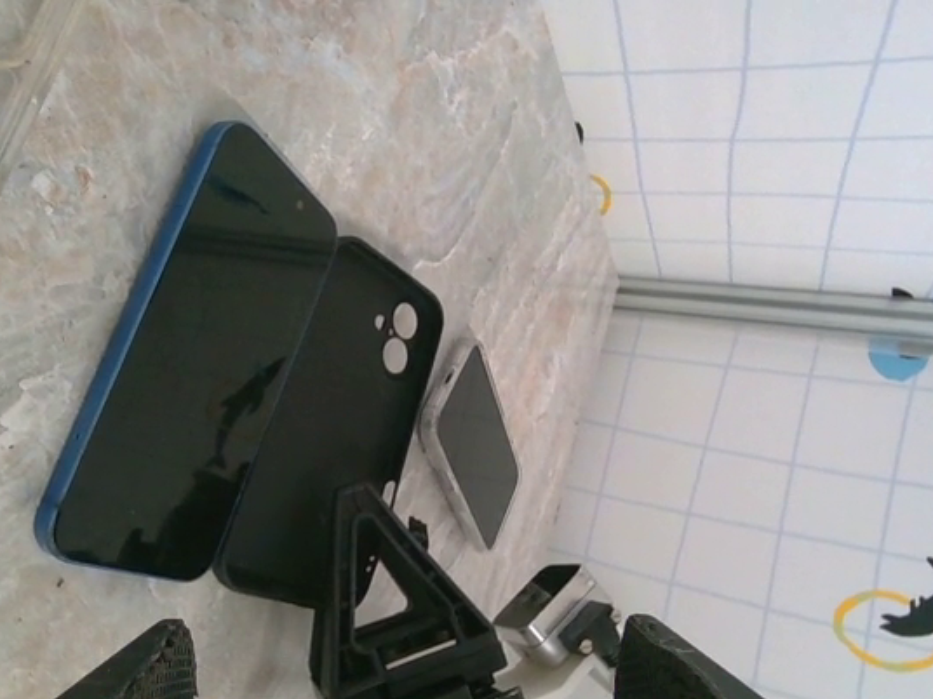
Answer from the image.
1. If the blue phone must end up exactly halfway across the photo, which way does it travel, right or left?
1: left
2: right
2
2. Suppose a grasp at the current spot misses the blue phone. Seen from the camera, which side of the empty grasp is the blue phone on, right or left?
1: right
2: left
2
